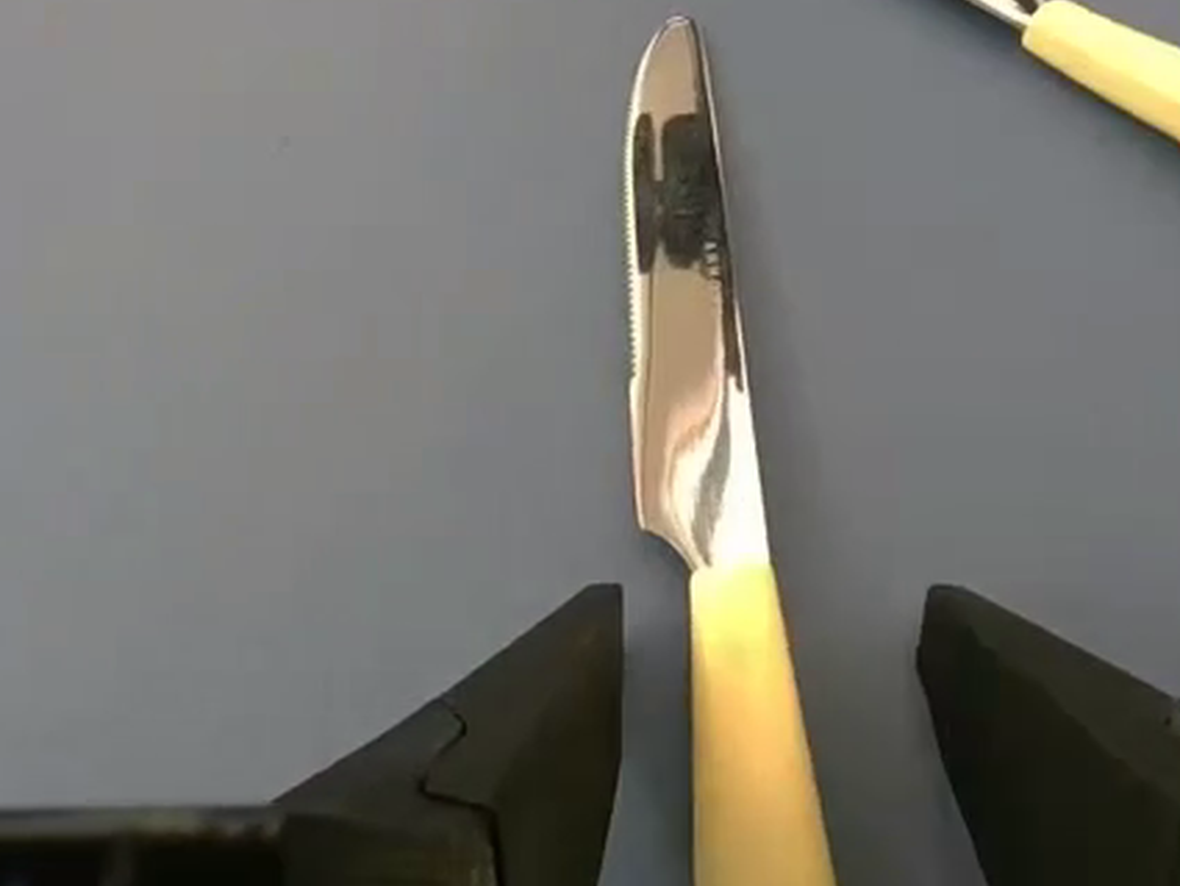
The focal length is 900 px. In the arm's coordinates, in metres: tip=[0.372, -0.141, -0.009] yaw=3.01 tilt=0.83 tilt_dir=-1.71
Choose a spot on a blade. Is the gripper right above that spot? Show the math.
Blade: at (698, 484)
Where the gripper would land: (779, 623)
Offset right in the image ~ -0.011 m
Offset up in the image ~ 0.014 m
Image right, in the arm's axes = (cos(yaw), sin(yaw)) = (cos(3.01), sin(3.01)) = (-0.991, 0.131)
Image up, in the arm's axes = (-sin(yaw), cos(yaw)) = (-0.131, -0.991)
Move = offset right * image right + offset up * image up = -0.011 * (-0.991, 0.131) + 0.014 * (-0.131, -0.991) = (0.009, -0.015) m
Goal = tip + move = (0.372, -0.141) + (0.009, -0.015) = (0.381, -0.156) m
Length of the move = sqrt(0.009**2 + (-0.015)**2) = 0.017 m
Lined up (within 0.02 m)? 0.017 < 0.02, so yes
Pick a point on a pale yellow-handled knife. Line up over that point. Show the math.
Pale yellow-handled knife: at (764, 884)
Where the gripper would land: (779, 623)
Offset right in the image ~ -0.004 m
Offset up in the image ~ -0.030 m
Image right, in the arm's axes = (cos(yaw), sin(yaw)) = (cos(3.01), sin(3.01)) = (-0.991, 0.131)
Image up, in the arm's axes = (-sin(yaw), cos(yaw)) = (-0.131, -0.991)
Move = offset right * image right + offset up * image up = -0.004 * (-0.991, 0.131) + (-0.030) * (-0.131, -0.991) = (0.008, 0.029) m
Goal = tip + move = (0.372, -0.141) + (0.008, 0.029) = (0.380, -0.112) m
Length of the move = sqrt(0.008**2 + 0.029**2) = 0.030 m
Lined up before the move (within 0.02 m)? 0.030 >= 0.02, so no
